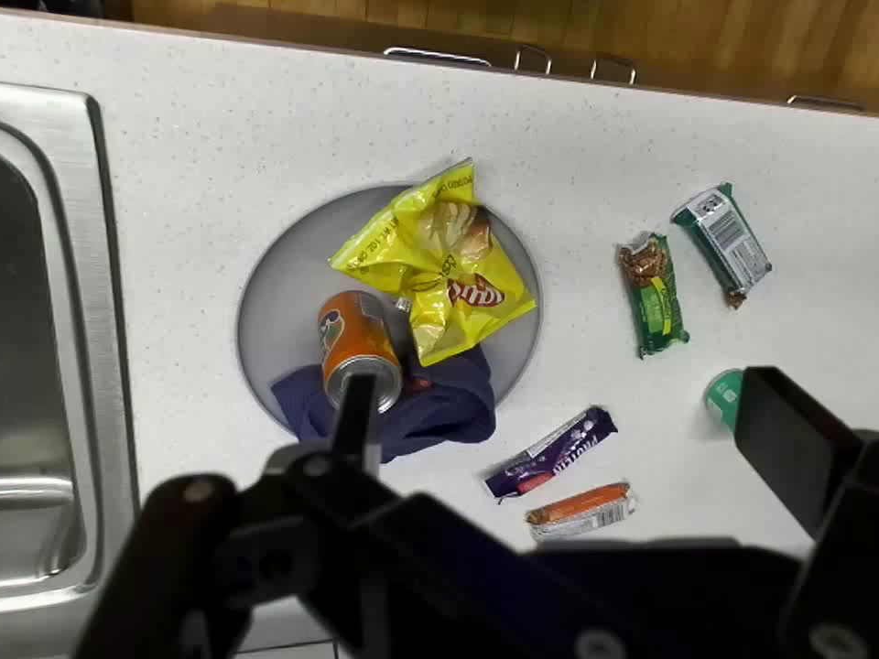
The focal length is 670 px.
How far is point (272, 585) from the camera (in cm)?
10.7
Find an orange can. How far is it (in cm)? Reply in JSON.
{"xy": [356, 331], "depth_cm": 49.7}
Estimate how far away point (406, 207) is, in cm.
49.6
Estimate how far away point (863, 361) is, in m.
0.747
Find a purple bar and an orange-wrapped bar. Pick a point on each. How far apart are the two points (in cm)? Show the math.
Purple bar: at (552, 453), depth ≈ 70.2 cm
Orange-wrapped bar: at (581, 509), depth ≈ 75.4 cm
Offset in the image plane ≈ 8.5 cm
Depth offset = 75.4 − 70.2 = 5.2 cm
Straight-line distance = √(offset in the image plane² + depth offset²) = √(8.5² + 5.2²) = 10.0 cm
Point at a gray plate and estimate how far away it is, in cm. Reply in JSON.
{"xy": [281, 284], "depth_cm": 53.8}
